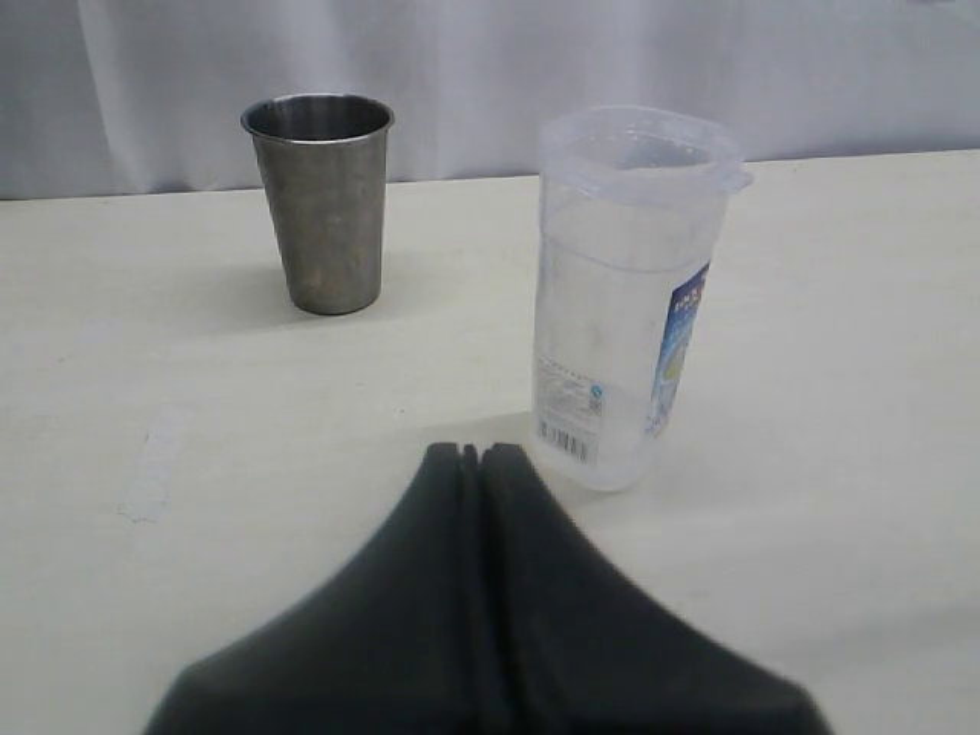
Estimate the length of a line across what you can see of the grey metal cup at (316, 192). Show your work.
Physical size ≈ 14.1 cm
Endpoints: (316, 95), (316, 313)
Size in the image = 313 - 95 = 218 px
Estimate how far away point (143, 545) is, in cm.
34.3
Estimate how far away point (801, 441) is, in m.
0.414
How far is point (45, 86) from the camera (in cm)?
58.2
